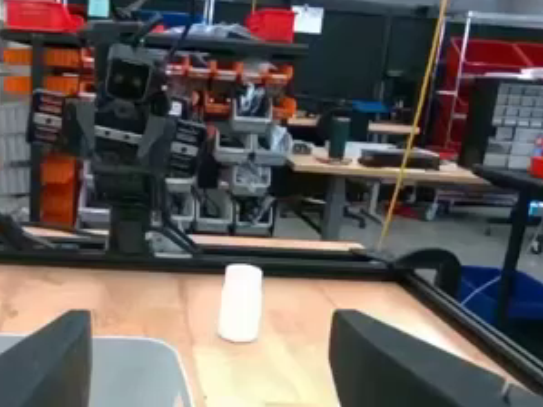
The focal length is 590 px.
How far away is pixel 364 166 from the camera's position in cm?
268.0

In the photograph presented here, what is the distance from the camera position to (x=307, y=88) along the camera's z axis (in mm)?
4666

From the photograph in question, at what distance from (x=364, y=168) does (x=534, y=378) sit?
2.05m

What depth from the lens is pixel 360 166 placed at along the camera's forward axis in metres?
2.66

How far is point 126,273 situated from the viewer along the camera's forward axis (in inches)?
29.07

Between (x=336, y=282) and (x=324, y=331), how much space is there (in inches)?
6.91

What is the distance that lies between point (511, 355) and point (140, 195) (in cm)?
43.9

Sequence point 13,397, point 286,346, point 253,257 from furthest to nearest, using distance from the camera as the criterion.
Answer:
point 253,257, point 286,346, point 13,397

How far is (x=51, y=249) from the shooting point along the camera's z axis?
0.73 m

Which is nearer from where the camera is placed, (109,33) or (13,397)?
(13,397)

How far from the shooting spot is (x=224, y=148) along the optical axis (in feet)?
7.69

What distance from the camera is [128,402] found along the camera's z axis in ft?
1.30

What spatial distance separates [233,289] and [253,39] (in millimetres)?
1856

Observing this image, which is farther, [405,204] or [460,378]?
[405,204]

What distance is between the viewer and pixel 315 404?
0.49m

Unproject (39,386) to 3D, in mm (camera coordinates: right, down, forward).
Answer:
(-29, 23, 68)

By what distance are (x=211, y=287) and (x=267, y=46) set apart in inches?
67.14

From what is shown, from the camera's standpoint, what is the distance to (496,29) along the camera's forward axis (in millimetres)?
5200

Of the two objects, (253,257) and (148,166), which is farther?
(253,257)

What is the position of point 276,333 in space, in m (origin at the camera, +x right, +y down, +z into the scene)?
(0.003, 0.135, 0.618)

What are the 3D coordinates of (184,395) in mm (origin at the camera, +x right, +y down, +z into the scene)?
(-52, 114, 344)

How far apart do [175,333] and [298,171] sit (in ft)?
7.25

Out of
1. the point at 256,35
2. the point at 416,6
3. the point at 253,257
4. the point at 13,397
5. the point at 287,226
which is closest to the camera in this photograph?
the point at 13,397
